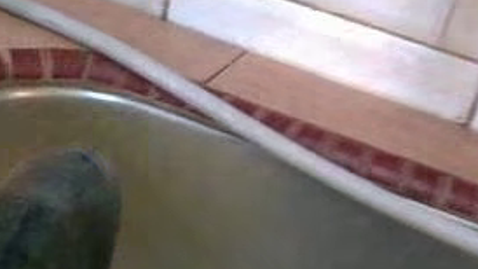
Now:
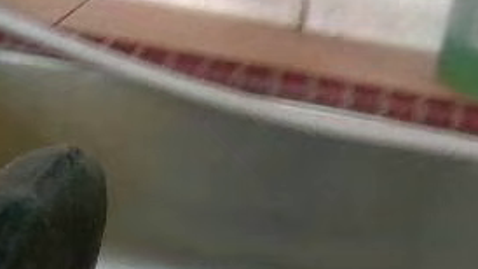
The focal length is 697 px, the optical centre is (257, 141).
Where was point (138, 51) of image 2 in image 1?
[290, 129]
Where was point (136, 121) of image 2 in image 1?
[278, 206]
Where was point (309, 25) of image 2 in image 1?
[476, 126]
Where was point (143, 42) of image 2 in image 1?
[296, 120]
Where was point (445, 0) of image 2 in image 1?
out of view
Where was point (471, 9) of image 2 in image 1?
out of view
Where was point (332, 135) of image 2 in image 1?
out of view
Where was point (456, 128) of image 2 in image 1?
out of view
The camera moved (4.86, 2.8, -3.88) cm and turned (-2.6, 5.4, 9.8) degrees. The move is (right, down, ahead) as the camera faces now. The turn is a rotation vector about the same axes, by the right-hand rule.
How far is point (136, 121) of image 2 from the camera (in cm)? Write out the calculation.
In image 1: (278, 206)
Lens distortion: small
Without the rotation = (278, 206) rotated by (2.6, -5.4, -9.8) degrees = (221, 175)
Shift in x = 221 - 136 = 85 px
Pixels from centre = 221 - 257 = -36 px
Depth = (focal length · move right - pixels from centre · move ahead) / shift = (697 · 4.86 - (-36) · (-3.88)) / 85 = (3387.42 - 139.68) / 85 = 3247.74 / 85 = 38.2 cm
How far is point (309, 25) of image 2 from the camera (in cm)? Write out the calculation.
In image 1: (476, 126)
Lens distortion: small
Without the rotation = (476, 126) rotated by (2.6, -5.4, -9.8) degrees = (398, 64)
Shift in x = 398 - 309 = 89 px
Pixels from centre = 398 - 257 = 141 px
Depth = (focal length · move right - pixels from centre · move ahead) / shift = (697 · 4.86 - 141 · (-3.88)) / 89 = (3387.42 - (-547.08)) / 89 = 3934.5 / 89 = 44.2 cm
